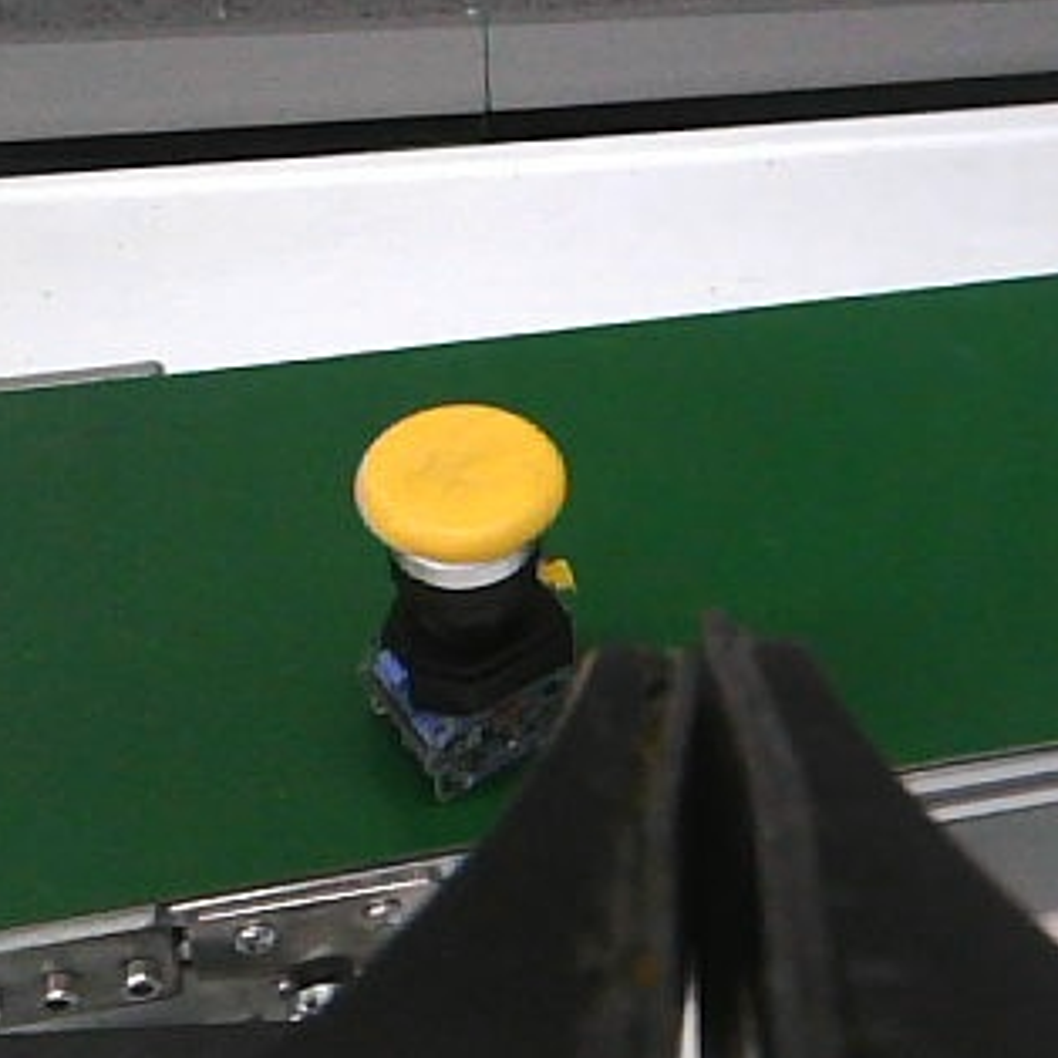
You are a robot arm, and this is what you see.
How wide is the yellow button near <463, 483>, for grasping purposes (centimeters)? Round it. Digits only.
4
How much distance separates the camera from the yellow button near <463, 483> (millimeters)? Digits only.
297
